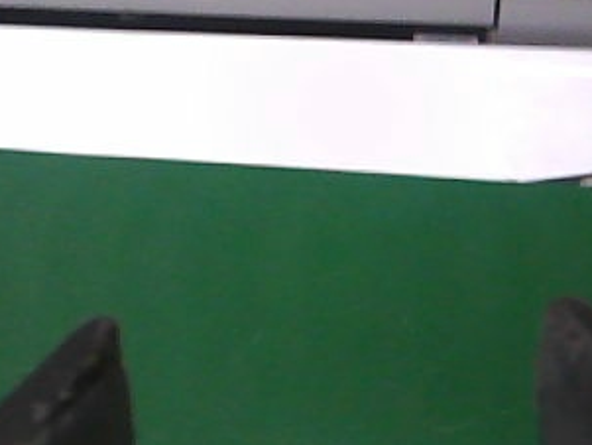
* **camera depth of the spot at pixel 337,166 (inches):** 19.7
* **the spot at pixel 258,95 to the spot at pixel 236,30 dist (inches):** 2.7
* **nearer of the spot at pixel 258,95 and the spot at pixel 97,388:** spot at pixel 97,388
* **the spot at pixel 537,54 z-depth (inches):** 21.8
* **the spot at pixel 231,83 z-depth (inches):** 21.7
* **3D dist the spot at pixel 337,166 to the spot at pixel 97,388 (inches):** 15.9
* **the spot at pixel 439,40 depth from viewpoint (inches):** 22.6
* **distance between the spot at pixel 537,54 and the spot at pixel 231,83 (inches):** 7.1
